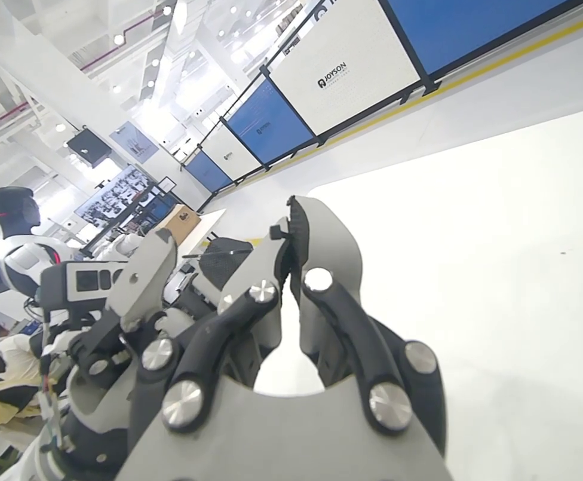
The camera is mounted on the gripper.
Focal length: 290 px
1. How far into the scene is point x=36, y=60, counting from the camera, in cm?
About 419.3 cm from the camera.
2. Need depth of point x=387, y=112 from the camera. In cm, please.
237.7 cm from the camera.
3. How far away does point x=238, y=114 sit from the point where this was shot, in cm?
349.3 cm, roughly.
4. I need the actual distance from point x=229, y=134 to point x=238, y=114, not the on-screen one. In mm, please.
Somewhere around 481 mm.
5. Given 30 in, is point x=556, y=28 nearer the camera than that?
Nope
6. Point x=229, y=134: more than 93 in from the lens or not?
Yep
